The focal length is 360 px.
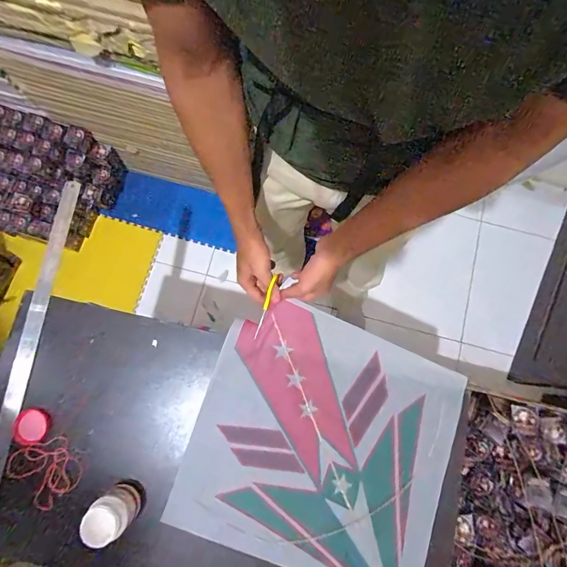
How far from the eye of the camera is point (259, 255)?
58.0 cm

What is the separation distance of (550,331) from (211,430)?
1336mm

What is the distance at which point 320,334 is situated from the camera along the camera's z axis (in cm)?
62.3

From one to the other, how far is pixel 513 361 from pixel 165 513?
1.335 metres

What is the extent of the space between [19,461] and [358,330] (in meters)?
0.589

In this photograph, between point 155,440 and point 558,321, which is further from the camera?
point 558,321

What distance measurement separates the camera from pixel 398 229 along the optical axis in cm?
47.8

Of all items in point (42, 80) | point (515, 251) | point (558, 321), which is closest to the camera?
point (42, 80)

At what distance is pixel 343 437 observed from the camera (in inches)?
23.91

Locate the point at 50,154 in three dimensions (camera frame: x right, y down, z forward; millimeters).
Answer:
(-748, -414, 1164)

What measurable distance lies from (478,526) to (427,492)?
38.5 cm

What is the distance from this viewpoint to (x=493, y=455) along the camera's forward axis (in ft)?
2.894

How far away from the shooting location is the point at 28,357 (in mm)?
621

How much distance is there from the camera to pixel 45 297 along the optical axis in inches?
24.88

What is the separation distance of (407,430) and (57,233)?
0.704 m

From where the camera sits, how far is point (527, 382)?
132.8 cm

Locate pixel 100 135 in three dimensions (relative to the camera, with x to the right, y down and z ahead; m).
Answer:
(-0.590, -0.479, 1.170)

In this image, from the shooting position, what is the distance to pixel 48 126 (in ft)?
3.840

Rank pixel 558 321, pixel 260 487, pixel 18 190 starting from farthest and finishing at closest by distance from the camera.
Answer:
pixel 558 321, pixel 18 190, pixel 260 487

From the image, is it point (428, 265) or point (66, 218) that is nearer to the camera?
point (66, 218)

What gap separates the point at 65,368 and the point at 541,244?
1.671 meters

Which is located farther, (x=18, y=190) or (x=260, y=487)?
(x=18, y=190)

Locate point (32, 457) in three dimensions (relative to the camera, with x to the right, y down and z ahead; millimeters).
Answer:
(-403, 279, 587)
